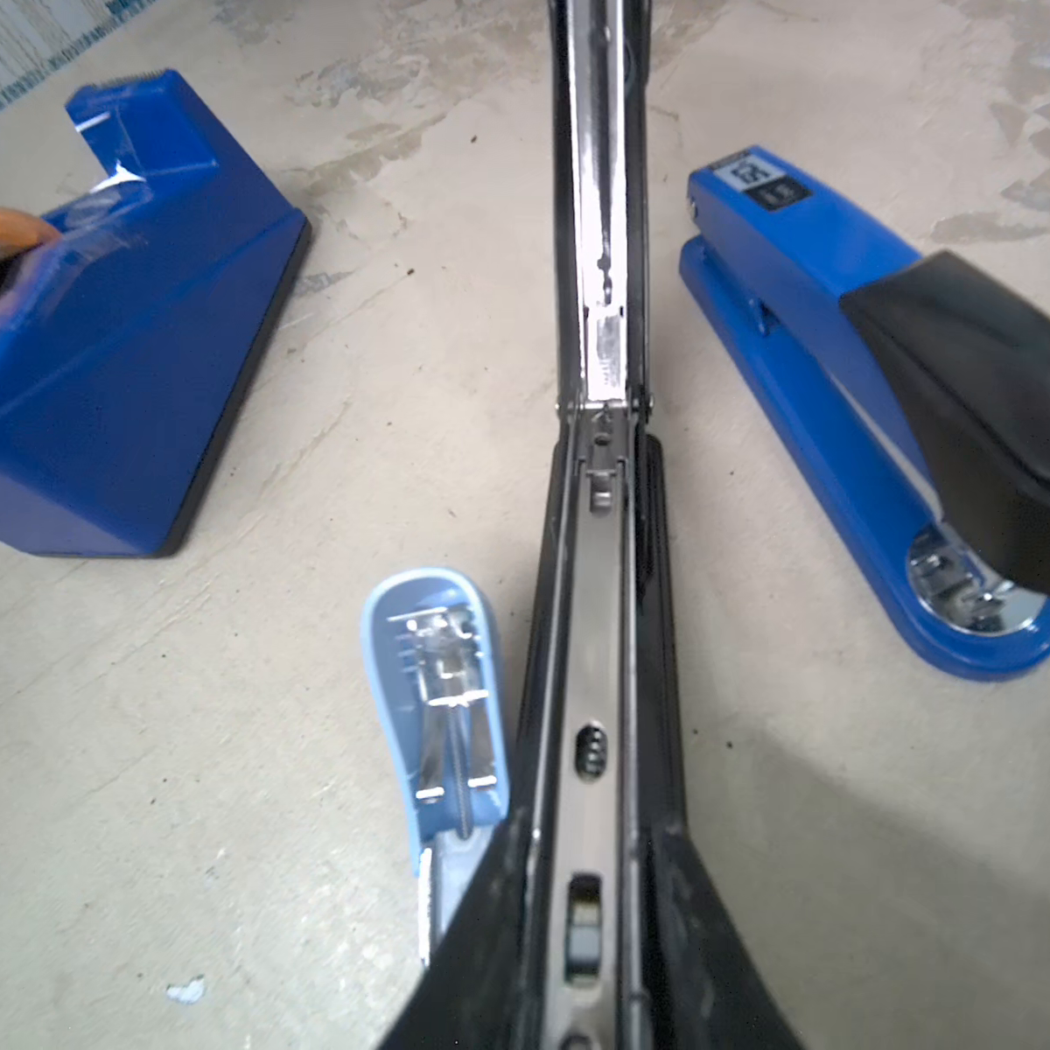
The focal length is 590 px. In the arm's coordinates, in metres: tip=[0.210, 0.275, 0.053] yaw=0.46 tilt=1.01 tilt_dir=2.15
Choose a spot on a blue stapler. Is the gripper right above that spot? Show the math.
Blue stapler: pixel (993, 465)
Where the gripper would land: (584, 855)
Error right in the picture ≈ 0.070 m
Error up in the picture ≈ 0.050 m
Picture right, in the arm's axes = (cos(yaw), sin(yaw)) = (cos(0.46), sin(0.46)) = (0.896, 0.444)
Picture up, in the arm's axes = (-sin(yaw), cos(yaw)) = (-0.444, 0.896)
Move = error right × picture right + error up × picture up = 0.070 × (0.896, 0.444) + 0.050 × (-0.444, 0.896) = (0.041, 0.076) m
Target = tip + move = (0.210, 0.275) + (0.041, 0.076) = (0.251, 0.351) m
Length of the move = √(0.041² + 0.076²) = 0.086 m
Lined up (within 0.02 m)? 0.086 ≥ 0.02, so no
